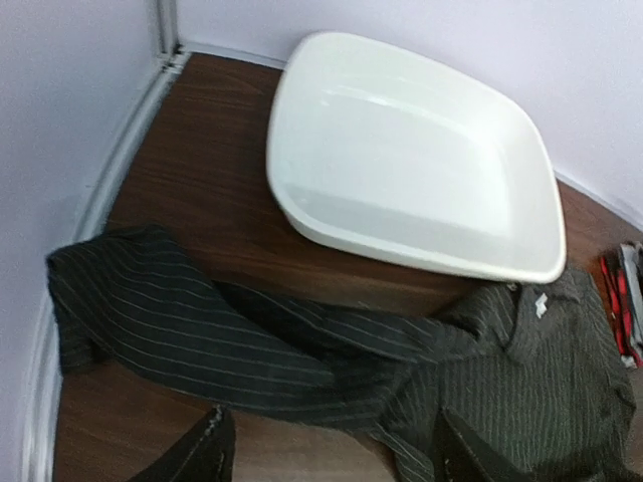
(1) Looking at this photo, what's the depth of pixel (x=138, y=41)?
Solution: 32.1 centimeters
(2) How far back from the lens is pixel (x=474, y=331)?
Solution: 31.2 centimeters
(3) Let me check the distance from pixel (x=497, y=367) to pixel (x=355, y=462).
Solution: 20.3 centimeters
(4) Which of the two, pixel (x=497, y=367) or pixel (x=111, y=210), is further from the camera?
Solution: Pixel (x=497, y=367)
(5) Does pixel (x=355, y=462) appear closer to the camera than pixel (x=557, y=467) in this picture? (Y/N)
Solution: Y
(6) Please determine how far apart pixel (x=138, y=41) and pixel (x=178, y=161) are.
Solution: 18.3 centimeters
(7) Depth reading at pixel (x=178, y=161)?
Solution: 33.2 centimeters
